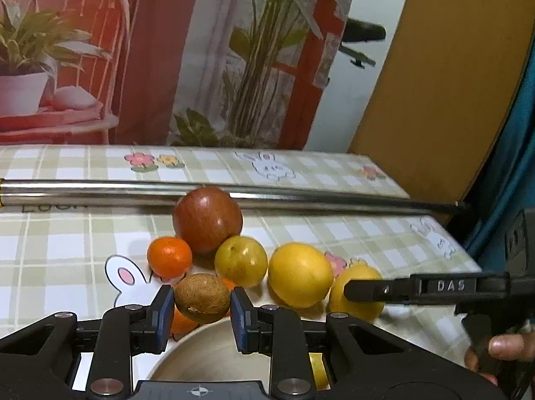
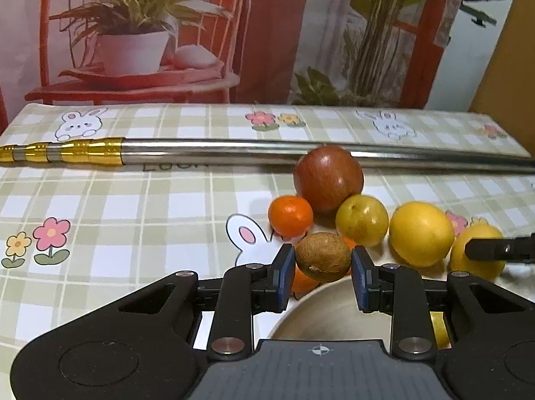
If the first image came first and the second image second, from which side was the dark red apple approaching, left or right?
Left
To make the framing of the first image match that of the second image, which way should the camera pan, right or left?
Left
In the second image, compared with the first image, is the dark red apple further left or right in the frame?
Right
